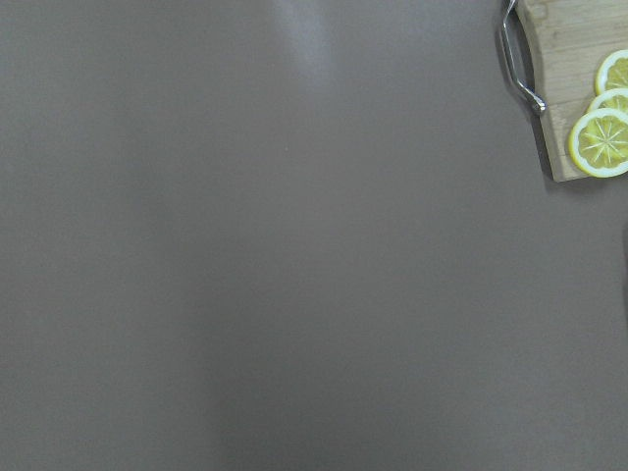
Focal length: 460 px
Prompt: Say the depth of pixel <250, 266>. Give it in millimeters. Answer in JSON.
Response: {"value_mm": 389}

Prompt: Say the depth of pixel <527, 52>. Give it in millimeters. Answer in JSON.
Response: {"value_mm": 399}

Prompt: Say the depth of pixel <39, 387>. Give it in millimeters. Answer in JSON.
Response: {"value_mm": 378}

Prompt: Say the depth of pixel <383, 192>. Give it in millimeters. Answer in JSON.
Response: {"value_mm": 395}

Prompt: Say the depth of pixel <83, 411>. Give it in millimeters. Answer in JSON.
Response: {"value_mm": 378}

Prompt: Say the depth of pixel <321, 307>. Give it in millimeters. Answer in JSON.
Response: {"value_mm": 388}

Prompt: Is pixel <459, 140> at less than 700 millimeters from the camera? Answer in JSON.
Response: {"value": true}

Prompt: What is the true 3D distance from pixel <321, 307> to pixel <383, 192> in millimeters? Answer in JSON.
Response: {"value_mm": 112}

